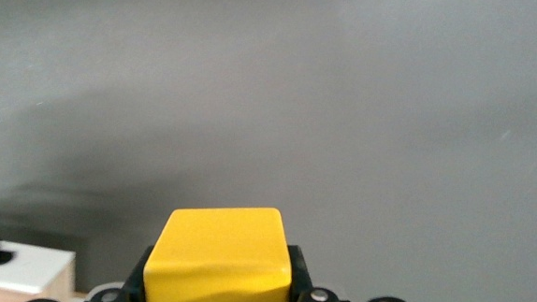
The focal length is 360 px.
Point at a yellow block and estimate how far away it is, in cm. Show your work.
Location: (217, 271)
Endpoints: (145, 286), (288, 286)
Size in pixels = 288 - 145 = 143 px
Actual size ≈ 4.8 cm
Depth = focal length × actual size / size in pixels = 360 × 4.8 / 143 = 12.1 cm
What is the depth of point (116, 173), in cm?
57.7
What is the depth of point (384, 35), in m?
0.482
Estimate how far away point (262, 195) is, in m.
0.571
